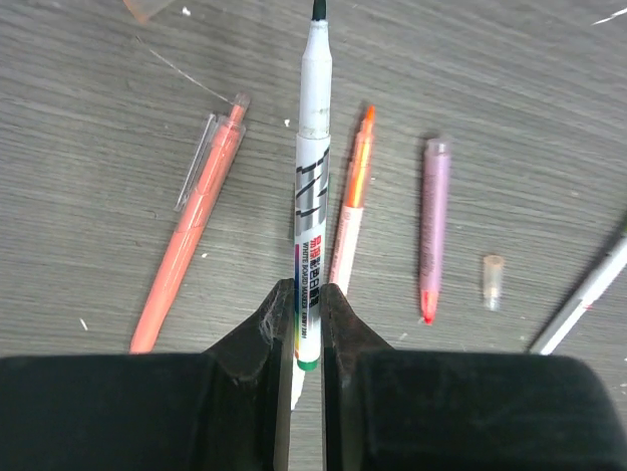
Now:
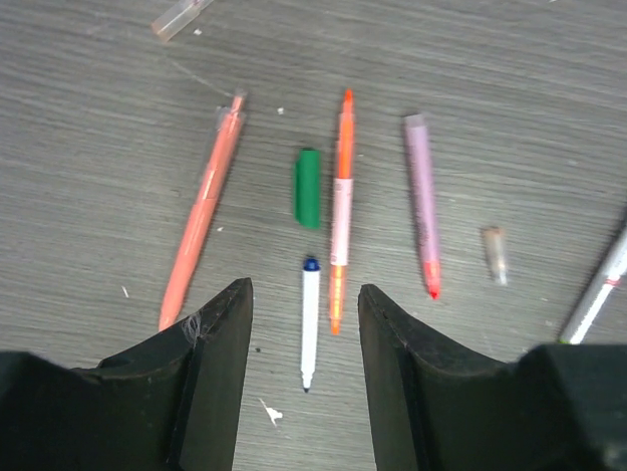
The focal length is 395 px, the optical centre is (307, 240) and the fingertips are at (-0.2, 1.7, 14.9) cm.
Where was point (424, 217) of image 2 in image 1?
[432, 248]
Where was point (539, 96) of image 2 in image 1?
[559, 126]
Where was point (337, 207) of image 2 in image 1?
[343, 237]
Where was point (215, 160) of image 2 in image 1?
[206, 180]
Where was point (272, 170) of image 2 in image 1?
[271, 191]
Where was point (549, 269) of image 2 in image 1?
[533, 291]
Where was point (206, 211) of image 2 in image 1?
[193, 237]
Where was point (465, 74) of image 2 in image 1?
[494, 97]
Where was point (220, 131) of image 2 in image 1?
[214, 146]
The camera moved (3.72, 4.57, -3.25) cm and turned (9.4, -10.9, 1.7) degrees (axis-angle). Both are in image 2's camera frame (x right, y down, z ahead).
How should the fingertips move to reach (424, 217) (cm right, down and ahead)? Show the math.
Same point in image 1: (432, 248)
Lens distortion: small
Without the rotation = (432, 248) rotated by (-9.4, 10.9, -1.7) degrees = (526, 312)
Disparity in x = 526 - 424 = 102 px
Pixels from centre = 526 - 307 = 219 px
Depth = (focal length · move right - pixels from centre · move ahead) / disparity = (395 · 3.72 - 219 · (-3.25)) / 102 = (1469.4 - (-711.75)) / 102 = 2181.15 / 102 = 21.4 cm
Right of the camera = (x - centre x) · depth / focal length = (424 - 307) · 21.4 / 395 = 6.3 cm
Down from the camera = (y - centre y) · depth / focal length = (217 - 240) · 21.4 / 395 = -1.2 cm
From the fingertips = (right, down, depth) - fingertips = (6.3, -1.2, 21.4) - (-0.2, 1.7, 14.9) = (6.5, -2.9, 6.5) cm
Between the fingers? no
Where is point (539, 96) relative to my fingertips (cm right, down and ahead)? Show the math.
Same point in image 1: (559, 126)
Lens distortion: small
Without the rotation = (559, 126) rotated by (-9.4, 10.9, -1.7) degrees = (665, 172)
Disparity in x = 665 - 539 = 126 px
Pixels from centre = 665 - 307 = 358 px
Depth = (focal length · move right - pixels from centre · move ahead) / disparity = (395 · 3.72 - 358 · (-3.25)) / 126 = (1469.4 - (-1163.5)) / 126 = 2632.9 / 126 = 20.9 cm
Right of the camera ≈ 12.5 cm
Down from the camera ≈ -7.7 cm
From the fingertips = (right, down, depth) - fingertips = (12.5, -7.7, 20.9) - (-0.2, 1.7, 14.9) = (12.7, -9.4, 6.0) cm
Between the fingers? no
